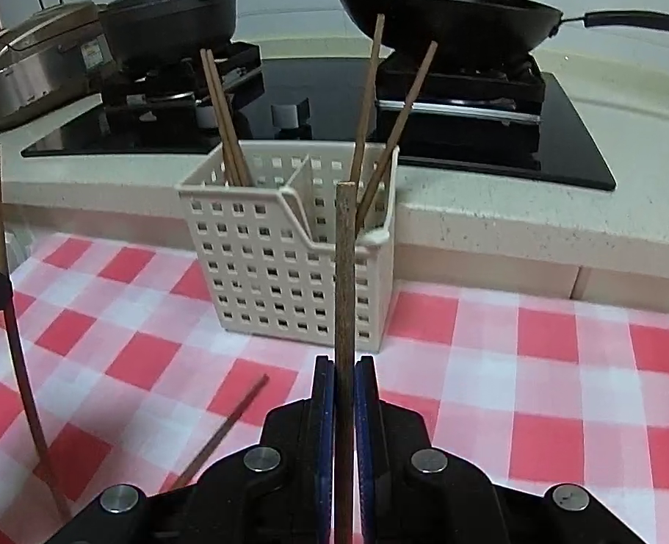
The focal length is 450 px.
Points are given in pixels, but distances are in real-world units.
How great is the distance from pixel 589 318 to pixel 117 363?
0.43 metres

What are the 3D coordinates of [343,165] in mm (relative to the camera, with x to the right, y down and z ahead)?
(7, -83, 349)

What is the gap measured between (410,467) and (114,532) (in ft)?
0.17

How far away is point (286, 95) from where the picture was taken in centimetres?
60.8

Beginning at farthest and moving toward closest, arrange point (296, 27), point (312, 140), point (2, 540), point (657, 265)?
point (296, 27), point (312, 140), point (657, 265), point (2, 540)

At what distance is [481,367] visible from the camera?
0.34 m

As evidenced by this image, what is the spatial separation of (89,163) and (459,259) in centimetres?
45.1

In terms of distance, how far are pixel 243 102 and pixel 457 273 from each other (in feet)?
1.30

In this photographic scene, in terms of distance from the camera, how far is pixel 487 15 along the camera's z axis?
15.79 inches

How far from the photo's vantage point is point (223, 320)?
38.7 cm

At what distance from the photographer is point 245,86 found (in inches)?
26.64

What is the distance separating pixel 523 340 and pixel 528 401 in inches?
2.50

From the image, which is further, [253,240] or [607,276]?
[607,276]

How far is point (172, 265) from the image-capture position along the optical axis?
48.2cm

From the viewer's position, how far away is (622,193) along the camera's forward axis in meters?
0.36

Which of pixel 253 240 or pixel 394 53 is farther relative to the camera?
pixel 394 53

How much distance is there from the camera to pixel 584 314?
377 mm

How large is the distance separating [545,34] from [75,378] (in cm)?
63.2

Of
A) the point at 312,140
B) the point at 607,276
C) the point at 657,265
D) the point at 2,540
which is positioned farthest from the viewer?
the point at 312,140

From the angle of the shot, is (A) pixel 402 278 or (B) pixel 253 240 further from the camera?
(A) pixel 402 278

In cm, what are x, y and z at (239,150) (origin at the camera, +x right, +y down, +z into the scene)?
(-7.9, -10.0, 35.9)

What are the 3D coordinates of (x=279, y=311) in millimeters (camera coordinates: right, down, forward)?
(-44, 31, 361)

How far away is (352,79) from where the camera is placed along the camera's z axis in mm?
661
